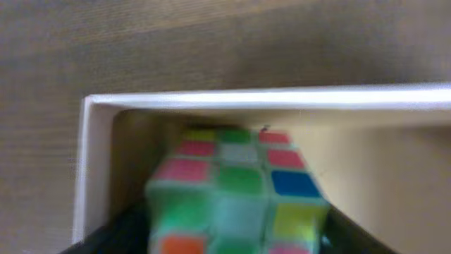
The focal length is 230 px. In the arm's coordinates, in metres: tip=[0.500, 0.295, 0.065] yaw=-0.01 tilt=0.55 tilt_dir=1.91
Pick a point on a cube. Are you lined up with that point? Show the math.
Cube: pixel (242, 200)
Spot straight below the gripper: (222, 210)
Offset right in the image ≈ 0.011 m
Offset up in the image ≈ 0.011 m
Image right, in the arm's axes = (cos(yaw), sin(yaw)) = (cos(-0.01), sin(-0.01)) = (1.000, -0.010)
Image up, in the arm's axes = (-sin(yaw), cos(yaw)) = (0.010, 1.000)
Move = offset right × image right + offset up × image up = 0.011 × (1.000, -0.010) + 0.011 × (0.010, 1.000) = (0.011, 0.011) m
Goal = tip + move = (0.500, 0.295) + (0.011, 0.011) = (0.511, 0.306) m
Length of the move = √(0.011² + 0.011²) = 0.016 m
Lined up (within 0.02 m)? 0.016 < 0.02, so yes
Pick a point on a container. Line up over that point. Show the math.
Container: pixel (368, 131)
Spot straight below the gripper: (222, 210)
Offset right in the image ≈ 0.083 m
Offset up in the image ≈ 0.037 m
Image right, in the arm's axes = (cos(yaw), sin(yaw)) = (cos(-0.01), sin(-0.01)) = (1.000, -0.010)
Image up, in the arm's axes = (-sin(yaw), cos(yaw)) = (0.010, 1.000)
Move = offset right × image right + offset up × image up = 0.083 × (1.000, -0.010) + 0.037 × (0.010, 1.000) = (0.083, 0.036) m
Goal = tip + move = (0.500, 0.295) + (0.083, 0.036) = (0.583, 0.331) m
Length of the move = √(0.083² + 0.036²) = 0.090 m
Lined up to begin with (within 0.02 m)? 0.090 ≥ 0.02, so no
